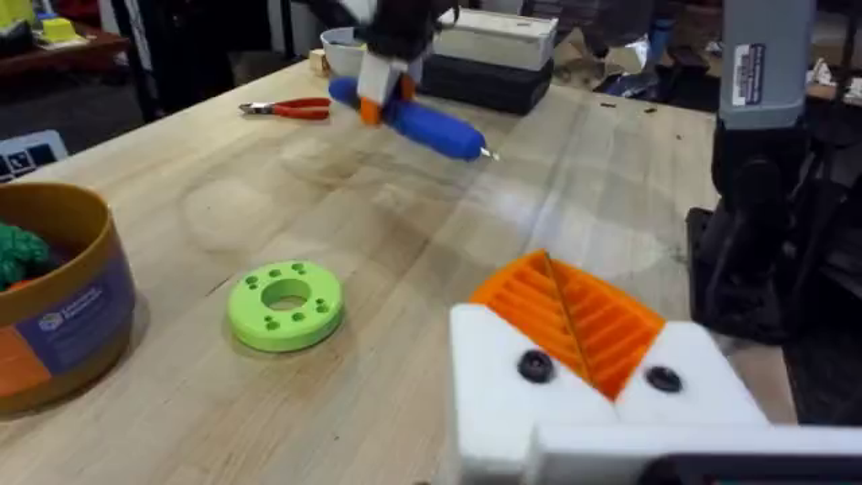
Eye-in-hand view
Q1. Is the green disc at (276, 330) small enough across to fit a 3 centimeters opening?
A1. No

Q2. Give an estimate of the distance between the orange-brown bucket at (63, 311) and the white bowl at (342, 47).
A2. The white bowl at (342, 47) lies at a distance from the orange-brown bucket at (63, 311) of about 62.7 centimeters.

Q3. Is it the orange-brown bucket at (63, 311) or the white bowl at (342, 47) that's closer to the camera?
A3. From the camera's viewpoint, the closer of the orange-brown bucket at (63, 311) and the white bowl at (342, 47) is the orange-brown bucket.

